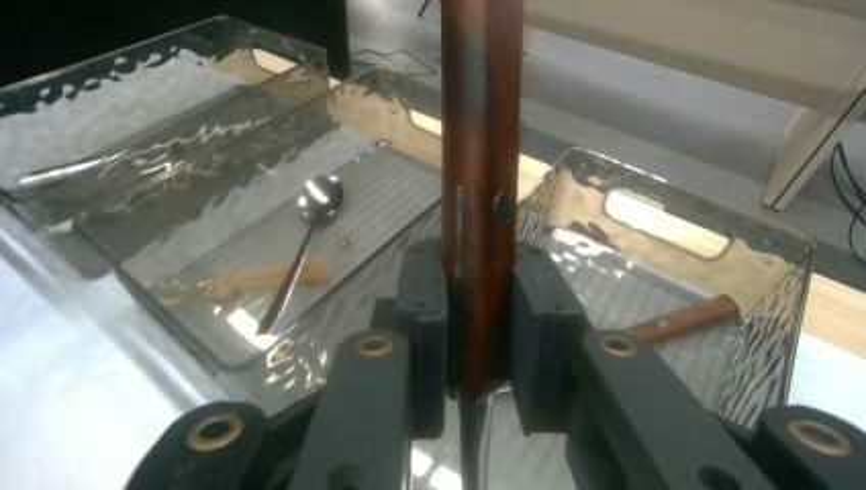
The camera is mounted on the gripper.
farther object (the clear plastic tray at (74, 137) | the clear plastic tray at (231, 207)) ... The clear plastic tray at (74, 137).
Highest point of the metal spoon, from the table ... 1 inch.
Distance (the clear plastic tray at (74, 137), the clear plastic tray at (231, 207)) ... 8 inches.
